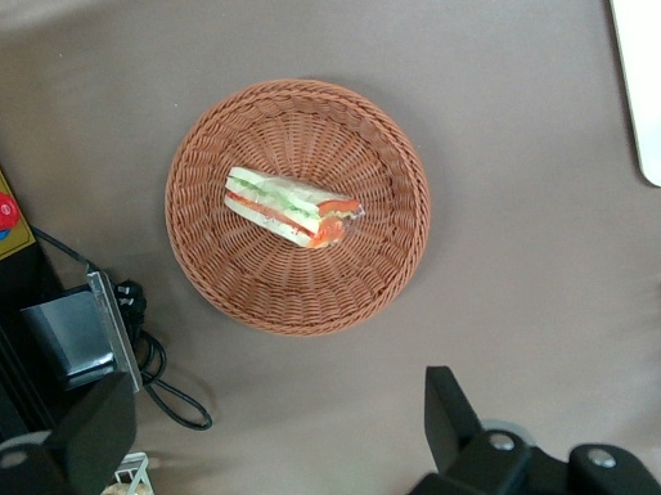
- Would a sleeve tailored to the sandwich be too loose on the basket at (313, 130)?
- no
- Claim one says the basket at (313, 130) is the smaller object; claim two says the sandwich is the smaller object. Which is right, claim two or claim one?
- claim two
